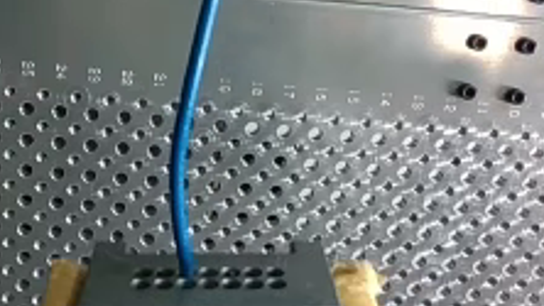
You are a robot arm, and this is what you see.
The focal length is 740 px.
The spot at column 356, row 160 sits 0.473 metres from the camera.
Looking through the camera, the spot at column 234, row 238 is about 0.479 metres away.
The depth of the spot at column 537, row 13 is 0.459 metres.
The picture puts the spot at column 126, row 197 at a depth of 0.464 metres.
The distance of the spot at column 155, row 160 from the spot at column 91, row 67 is about 0.070 metres.
The z-distance from the camera to the spot at column 513, row 216 is 0.495 metres.
